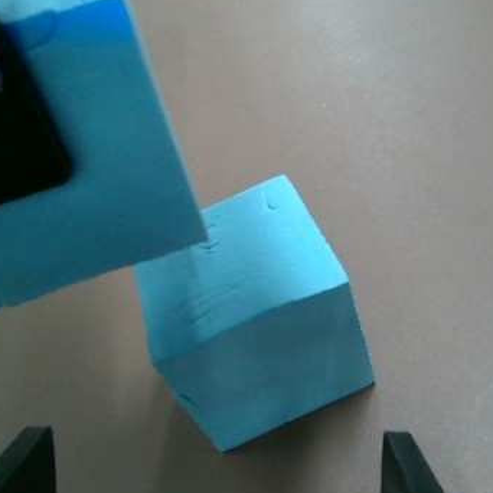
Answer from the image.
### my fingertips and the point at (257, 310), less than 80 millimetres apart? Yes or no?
Yes

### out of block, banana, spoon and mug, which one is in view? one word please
block

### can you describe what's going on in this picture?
a light blue block with a few scratches and dents sits on a plain brownish surface. another blue block-like object with a black patch pokes in from the upper left, partly in front of it. dark gripper tips show at the bottom corners.

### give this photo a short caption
blue blocks on a brown surface

